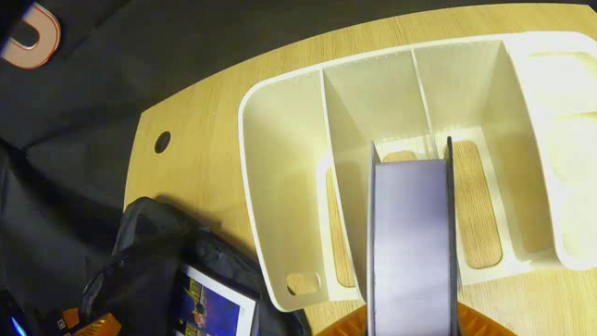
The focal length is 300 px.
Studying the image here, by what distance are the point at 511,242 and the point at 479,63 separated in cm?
23.3

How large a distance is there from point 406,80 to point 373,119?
0.08 m

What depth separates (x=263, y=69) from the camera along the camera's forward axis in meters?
0.56

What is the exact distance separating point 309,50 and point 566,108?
1.508 feet

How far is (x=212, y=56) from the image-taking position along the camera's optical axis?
0.54 meters

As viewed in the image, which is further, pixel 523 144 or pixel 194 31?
pixel 194 31

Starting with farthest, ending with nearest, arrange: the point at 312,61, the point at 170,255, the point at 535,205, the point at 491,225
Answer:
the point at 312,61
the point at 170,255
the point at 491,225
the point at 535,205

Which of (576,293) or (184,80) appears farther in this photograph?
(184,80)

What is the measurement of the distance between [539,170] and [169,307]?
0.54m

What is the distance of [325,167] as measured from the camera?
16.17 inches

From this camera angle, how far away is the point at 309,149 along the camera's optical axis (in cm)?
39.1

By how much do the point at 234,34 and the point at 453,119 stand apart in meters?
0.41

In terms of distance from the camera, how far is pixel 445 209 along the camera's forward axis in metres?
0.11

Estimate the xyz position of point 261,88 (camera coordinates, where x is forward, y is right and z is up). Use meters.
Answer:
(0.273, -0.039, 0.084)

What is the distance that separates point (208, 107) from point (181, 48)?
0.512ft

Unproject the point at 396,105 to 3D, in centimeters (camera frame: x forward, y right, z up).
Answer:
(29.7, 10.0, 7.7)

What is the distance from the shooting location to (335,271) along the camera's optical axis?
14.10 inches

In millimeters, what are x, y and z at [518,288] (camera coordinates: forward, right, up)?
(241, 239, -158)

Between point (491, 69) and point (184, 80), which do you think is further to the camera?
point (184, 80)

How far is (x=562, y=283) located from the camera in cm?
21.4

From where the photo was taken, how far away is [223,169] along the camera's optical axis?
0.51 meters

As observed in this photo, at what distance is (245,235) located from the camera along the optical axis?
443mm

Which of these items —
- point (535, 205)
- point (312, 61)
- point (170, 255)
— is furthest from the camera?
point (312, 61)
